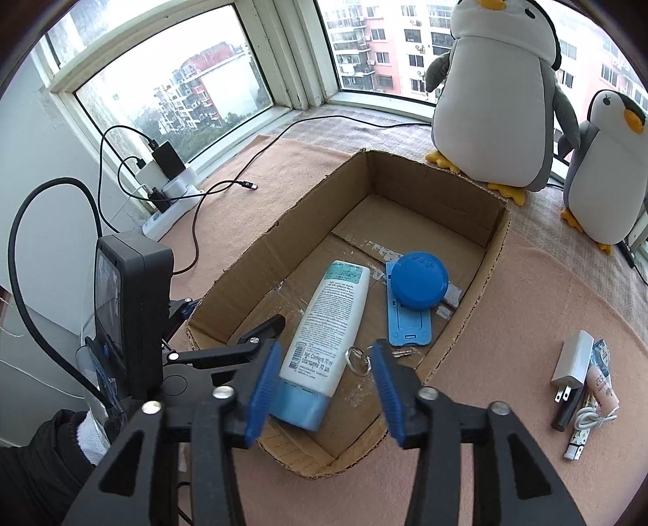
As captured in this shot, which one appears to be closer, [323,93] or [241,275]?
[241,275]

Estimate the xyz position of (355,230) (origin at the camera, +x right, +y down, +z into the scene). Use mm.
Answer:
(32, -55, 262)

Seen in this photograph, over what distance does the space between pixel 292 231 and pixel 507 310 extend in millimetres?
220

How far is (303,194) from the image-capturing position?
0.321 metres

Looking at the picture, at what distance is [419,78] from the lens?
32.6 centimetres

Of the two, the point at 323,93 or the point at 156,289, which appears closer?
the point at 156,289

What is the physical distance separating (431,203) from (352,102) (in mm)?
359

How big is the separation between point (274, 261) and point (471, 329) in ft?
0.629

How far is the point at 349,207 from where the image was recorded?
274mm

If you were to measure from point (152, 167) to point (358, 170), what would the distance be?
0.346 m

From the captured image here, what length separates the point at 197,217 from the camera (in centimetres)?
36.3

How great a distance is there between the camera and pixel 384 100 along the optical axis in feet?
1.307

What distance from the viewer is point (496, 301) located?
0.195 m

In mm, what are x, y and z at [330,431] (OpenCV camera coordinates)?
(4, 119, 174)

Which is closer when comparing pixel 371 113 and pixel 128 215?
pixel 128 215

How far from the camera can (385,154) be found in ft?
0.763

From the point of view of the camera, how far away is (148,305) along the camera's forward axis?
9.8 cm
